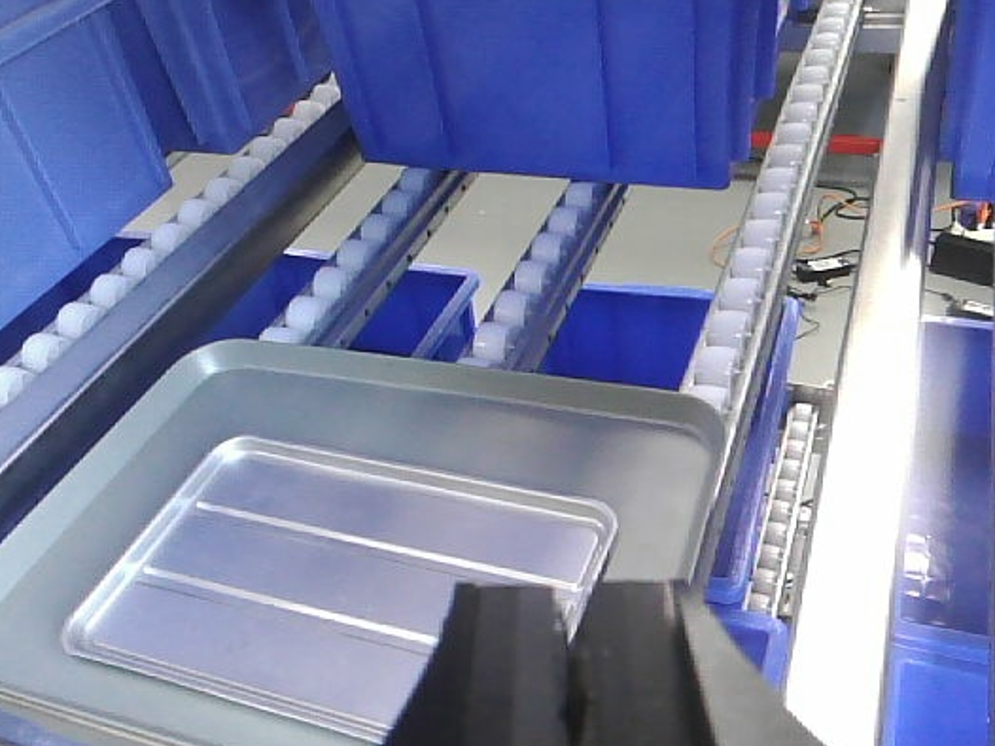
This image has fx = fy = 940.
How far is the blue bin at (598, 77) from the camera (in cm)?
71.6
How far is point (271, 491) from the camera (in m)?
0.496
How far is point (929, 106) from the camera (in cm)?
72.5
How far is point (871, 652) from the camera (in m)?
0.364
